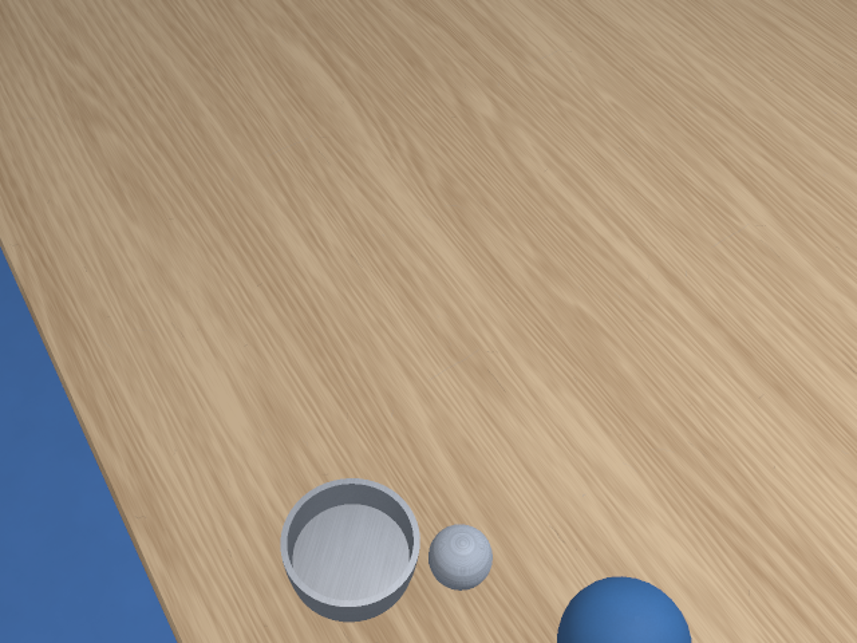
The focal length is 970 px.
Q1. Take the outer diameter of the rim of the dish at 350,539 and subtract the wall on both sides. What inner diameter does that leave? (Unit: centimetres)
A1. approximately 5.8cm

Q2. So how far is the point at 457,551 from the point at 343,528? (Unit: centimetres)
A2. approximately 6.2cm

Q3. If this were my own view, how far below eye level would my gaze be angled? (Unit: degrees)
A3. approximately 51°

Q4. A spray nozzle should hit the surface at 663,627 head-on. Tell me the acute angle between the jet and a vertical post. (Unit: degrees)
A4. approximately 23°

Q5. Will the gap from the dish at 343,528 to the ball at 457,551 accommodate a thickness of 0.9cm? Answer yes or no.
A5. no

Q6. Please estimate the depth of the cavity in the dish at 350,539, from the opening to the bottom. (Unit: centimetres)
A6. approximately 1.8cm

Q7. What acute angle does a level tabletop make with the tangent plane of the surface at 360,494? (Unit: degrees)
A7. approximately 85°

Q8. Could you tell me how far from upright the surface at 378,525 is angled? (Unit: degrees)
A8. approximately 90°

